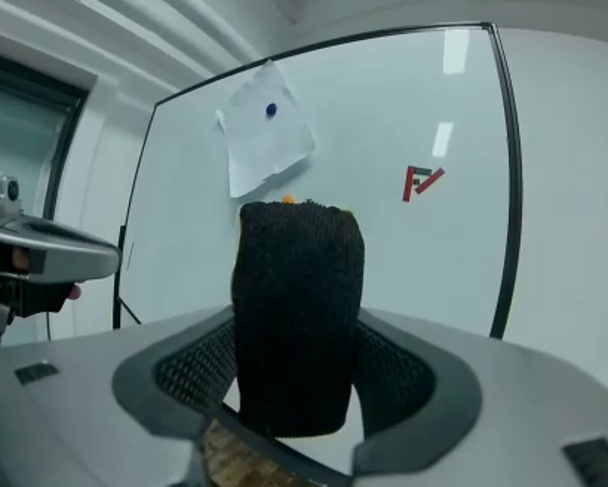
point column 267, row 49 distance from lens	1.36 m.
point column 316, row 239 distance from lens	0.09 m.
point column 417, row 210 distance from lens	0.32 m.
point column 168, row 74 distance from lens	0.88 m.
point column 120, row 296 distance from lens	0.82 m.
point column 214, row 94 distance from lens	0.56 m.
